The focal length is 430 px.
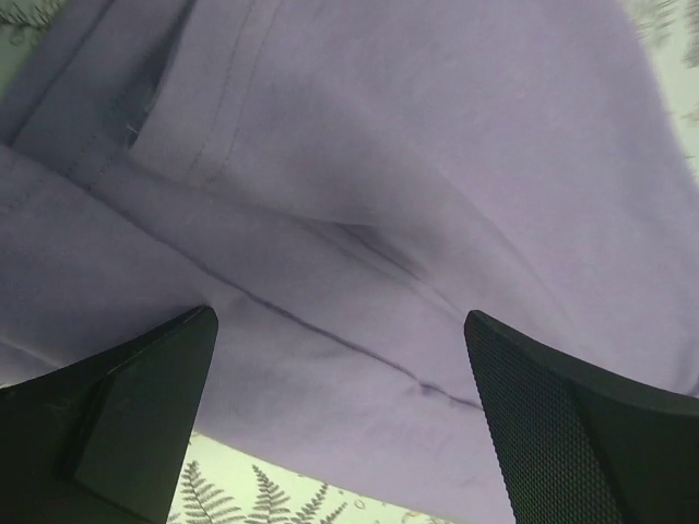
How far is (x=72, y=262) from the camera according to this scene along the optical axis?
12.2 centimetres

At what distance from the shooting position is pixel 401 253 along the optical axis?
0.169 meters

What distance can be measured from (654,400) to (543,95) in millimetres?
128

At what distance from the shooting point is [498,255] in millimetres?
179

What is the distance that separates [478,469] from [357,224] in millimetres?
199

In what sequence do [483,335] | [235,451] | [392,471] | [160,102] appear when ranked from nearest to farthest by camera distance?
[160,102], [483,335], [235,451], [392,471]

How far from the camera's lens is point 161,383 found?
4.19 inches

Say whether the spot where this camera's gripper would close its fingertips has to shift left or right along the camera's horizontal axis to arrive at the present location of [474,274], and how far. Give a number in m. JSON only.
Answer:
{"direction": "right", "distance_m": 0.057}

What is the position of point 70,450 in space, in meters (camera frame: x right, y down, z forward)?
(-0.046, 0.031, 0.072)

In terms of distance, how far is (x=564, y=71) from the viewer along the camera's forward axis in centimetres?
16.0

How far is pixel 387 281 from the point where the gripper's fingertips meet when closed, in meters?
0.035

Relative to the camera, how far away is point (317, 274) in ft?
0.535

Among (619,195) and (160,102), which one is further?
(619,195)

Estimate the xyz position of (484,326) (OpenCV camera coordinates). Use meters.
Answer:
(0.043, 0.018, 0.127)

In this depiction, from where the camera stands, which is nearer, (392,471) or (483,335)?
(483,335)

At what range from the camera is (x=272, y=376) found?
0.176 metres

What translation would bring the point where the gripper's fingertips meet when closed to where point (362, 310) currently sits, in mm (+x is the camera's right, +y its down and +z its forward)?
(10, 1, 29)

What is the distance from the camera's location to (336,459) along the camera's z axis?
0.693ft

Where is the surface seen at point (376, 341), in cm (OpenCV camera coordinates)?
(1.6, 3.3, 18.9)

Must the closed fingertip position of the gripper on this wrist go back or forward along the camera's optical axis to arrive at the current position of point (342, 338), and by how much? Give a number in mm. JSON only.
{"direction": "forward", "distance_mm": 32}

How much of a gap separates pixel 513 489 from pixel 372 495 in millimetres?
148

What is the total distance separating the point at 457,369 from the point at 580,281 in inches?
3.09

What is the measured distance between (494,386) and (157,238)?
11.1 centimetres

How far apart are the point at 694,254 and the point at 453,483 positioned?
0.194 meters

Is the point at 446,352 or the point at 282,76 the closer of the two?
the point at 282,76

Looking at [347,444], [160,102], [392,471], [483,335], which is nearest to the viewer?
[160,102]

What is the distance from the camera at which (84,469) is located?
7.5 centimetres
